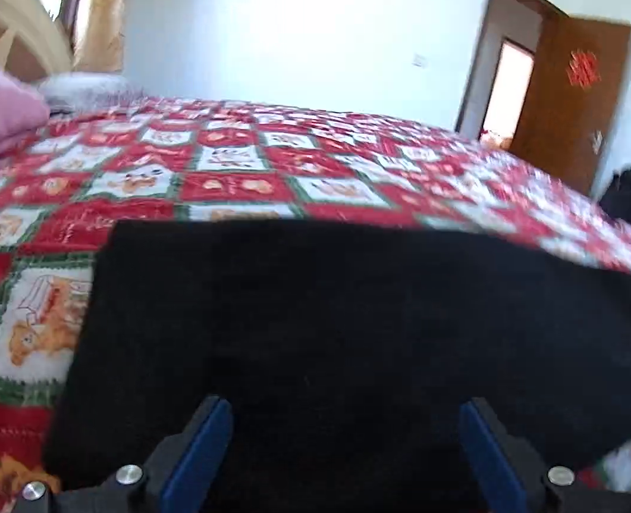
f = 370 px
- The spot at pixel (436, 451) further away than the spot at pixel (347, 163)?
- No
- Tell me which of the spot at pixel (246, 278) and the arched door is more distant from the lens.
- Not in this picture
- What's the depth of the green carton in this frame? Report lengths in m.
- Not in this picture
